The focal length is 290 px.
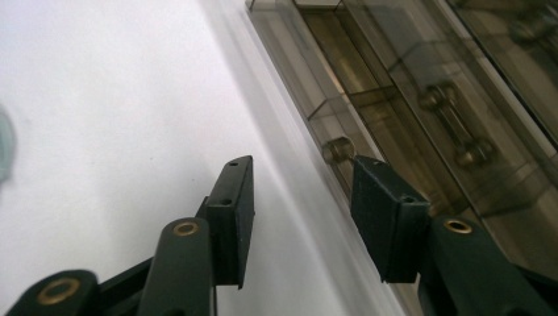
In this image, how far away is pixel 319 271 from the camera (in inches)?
4.64

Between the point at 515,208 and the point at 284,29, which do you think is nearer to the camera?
the point at 515,208

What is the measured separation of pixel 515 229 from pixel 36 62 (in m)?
0.186

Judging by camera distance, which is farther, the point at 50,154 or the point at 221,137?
the point at 221,137

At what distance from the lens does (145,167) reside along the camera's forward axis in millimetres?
106

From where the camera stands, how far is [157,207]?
103 mm

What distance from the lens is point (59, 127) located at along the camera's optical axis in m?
0.100

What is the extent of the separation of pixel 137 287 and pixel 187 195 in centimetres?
5.0

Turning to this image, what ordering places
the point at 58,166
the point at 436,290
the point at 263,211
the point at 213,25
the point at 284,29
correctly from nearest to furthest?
the point at 436,290 → the point at 58,166 → the point at 263,211 → the point at 213,25 → the point at 284,29

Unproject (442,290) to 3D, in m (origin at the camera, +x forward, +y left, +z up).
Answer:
(0.062, -0.036, -0.029)

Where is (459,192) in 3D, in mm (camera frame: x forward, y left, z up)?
(117, -75, -14)

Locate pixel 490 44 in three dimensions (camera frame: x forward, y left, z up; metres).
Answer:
(0.093, -0.070, 0.037)

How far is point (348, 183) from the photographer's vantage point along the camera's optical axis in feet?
0.438

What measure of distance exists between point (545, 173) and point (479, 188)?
2.0 cm

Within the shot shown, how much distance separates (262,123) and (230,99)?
0.018m

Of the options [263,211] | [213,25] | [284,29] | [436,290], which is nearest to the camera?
[436,290]

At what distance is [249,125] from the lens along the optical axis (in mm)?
133

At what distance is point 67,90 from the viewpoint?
0.106m

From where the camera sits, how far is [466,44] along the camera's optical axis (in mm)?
99

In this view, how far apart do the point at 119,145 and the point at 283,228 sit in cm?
7.1

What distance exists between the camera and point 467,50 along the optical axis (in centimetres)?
10.0

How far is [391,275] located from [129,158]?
3.73 inches

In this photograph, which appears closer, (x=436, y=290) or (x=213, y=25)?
(x=436, y=290)
